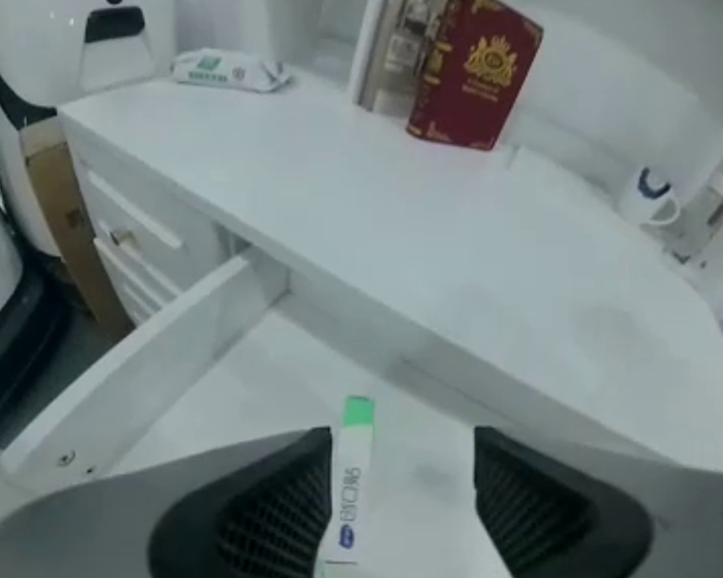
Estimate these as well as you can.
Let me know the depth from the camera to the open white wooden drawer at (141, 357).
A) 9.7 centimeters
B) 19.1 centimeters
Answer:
B)
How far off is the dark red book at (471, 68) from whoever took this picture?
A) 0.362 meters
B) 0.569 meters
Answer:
A)
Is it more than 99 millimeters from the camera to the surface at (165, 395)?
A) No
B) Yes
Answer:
B)
